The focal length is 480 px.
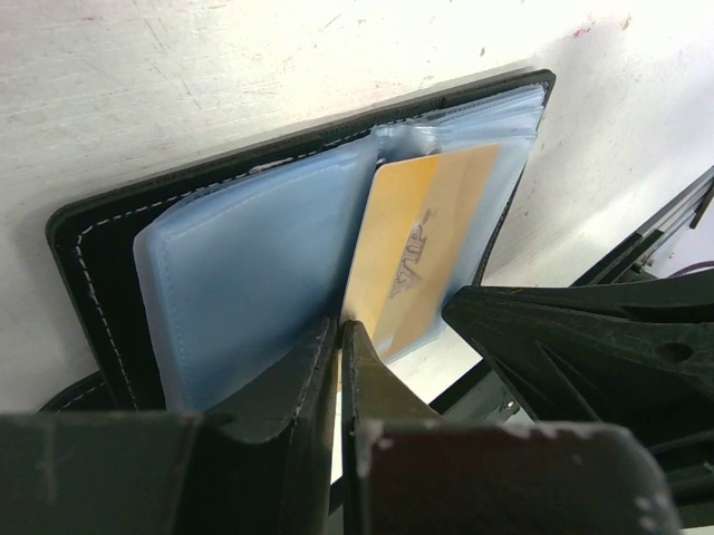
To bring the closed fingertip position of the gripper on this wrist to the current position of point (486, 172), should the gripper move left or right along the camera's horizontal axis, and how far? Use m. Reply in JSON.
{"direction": "right", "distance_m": 0.047}

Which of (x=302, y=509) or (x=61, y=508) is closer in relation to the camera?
(x=61, y=508)

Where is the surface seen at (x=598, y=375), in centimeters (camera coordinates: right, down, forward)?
(8.4, 3.7, 16.6)

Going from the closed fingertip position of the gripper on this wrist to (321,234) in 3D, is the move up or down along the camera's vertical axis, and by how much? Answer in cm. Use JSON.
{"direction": "up", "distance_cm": 2.7}

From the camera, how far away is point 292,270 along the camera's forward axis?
120 mm

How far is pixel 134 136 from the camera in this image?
85 mm

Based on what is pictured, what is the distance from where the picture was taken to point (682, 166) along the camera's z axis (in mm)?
444

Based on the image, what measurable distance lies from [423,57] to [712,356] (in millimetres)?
115

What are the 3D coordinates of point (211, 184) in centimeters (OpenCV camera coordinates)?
(-2.9, -1.7, 9.7)

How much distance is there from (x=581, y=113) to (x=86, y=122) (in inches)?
8.21

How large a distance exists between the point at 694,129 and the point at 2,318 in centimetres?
49.0

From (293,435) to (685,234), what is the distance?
81.7 centimetres

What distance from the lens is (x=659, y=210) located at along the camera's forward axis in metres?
0.482

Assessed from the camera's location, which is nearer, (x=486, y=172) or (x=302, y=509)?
(x=302, y=509)

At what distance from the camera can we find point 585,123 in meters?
0.228

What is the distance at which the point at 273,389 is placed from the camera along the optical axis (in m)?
0.089

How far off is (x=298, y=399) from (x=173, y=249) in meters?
0.036

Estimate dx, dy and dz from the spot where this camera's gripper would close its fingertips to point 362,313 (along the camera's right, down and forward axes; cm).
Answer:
(0.7, -0.4, 0.5)

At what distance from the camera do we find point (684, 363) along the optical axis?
5.39 inches

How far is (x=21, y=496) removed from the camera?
3.0 cm

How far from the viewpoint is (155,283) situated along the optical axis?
9.1 cm

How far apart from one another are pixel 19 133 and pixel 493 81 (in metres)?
0.131

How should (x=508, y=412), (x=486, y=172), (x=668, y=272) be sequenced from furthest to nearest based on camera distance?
(x=668, y=272)
(x=508, y=412)
(x=486, y=172)

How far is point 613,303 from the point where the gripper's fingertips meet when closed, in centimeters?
9.6

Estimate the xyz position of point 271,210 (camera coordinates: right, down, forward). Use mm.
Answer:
(-19, -12, 105)

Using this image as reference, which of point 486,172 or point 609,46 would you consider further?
point 609,46

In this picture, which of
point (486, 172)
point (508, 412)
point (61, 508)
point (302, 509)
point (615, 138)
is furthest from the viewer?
point (508, 412)
